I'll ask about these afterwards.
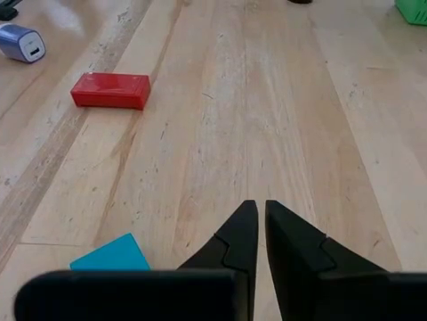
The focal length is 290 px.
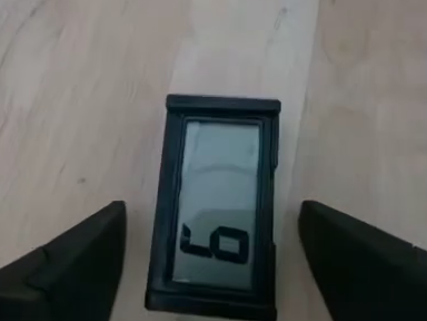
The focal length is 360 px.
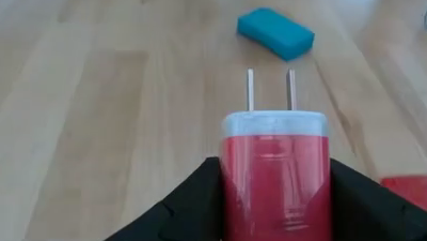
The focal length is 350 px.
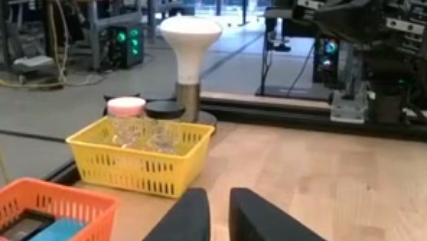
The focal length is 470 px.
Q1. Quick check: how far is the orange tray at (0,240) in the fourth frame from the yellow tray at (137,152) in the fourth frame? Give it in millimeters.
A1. My estimate is 196mm.

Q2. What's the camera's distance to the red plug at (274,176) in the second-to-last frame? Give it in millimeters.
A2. 85mm from the camera.

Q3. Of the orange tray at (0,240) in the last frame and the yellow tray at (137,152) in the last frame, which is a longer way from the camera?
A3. That would be the yellow tray.

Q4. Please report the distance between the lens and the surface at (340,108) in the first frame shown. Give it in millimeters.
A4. About 273mm.

